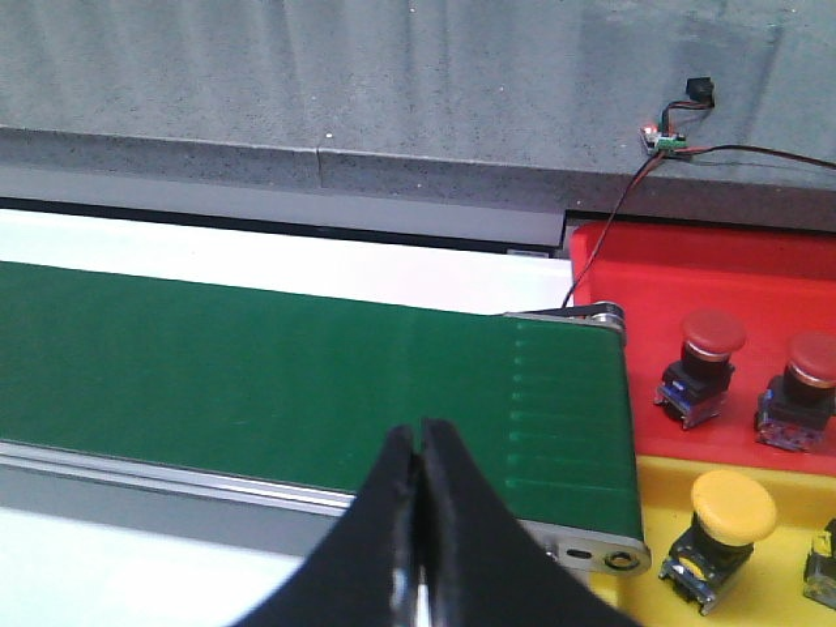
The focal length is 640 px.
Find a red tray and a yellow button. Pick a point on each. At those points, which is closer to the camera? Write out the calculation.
Red tray: at (773, 280), depth ≈ 55.9 cm
Yellow button: at (736, 510), depth ≈ 30.4 cm
Comparison: 30.4 < 55.9
Closer: yellow button
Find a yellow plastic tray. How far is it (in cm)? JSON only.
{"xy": [764, 600], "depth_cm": 34.8}
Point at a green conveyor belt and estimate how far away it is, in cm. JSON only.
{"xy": [277, 385], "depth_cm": 38.1}
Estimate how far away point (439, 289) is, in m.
0.565
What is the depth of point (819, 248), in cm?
54.2
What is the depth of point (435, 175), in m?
0.556
